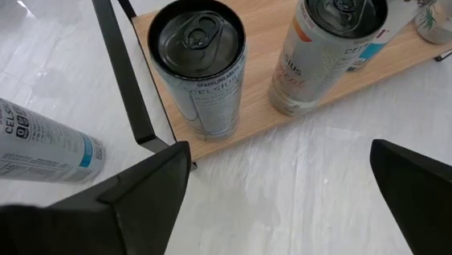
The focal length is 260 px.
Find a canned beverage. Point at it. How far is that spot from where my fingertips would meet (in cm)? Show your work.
Where the fingertips would meet: pixel (281, 158), depth: about 10.9 cm
Canned beverage: pixel (197, 39), depth: about 14.6 cm
Forward = object depth - fingertip depth = 14.6 - 10.9 = 3.7 cm
Right of the fingertips: about -4.4 cm
Down from the fingertips: about -6.0 cm
Distance = sqrt(forward^2 + right^2 + down^2) = sqrt(3.7^2 + (-4.4)^2 + (-6.0)^2) = 8.3 cm
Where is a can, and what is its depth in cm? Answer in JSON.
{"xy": [49, 153], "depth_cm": 21.4}
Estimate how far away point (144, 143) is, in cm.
15.1
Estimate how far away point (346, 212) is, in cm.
31.6
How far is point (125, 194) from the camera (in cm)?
6.2
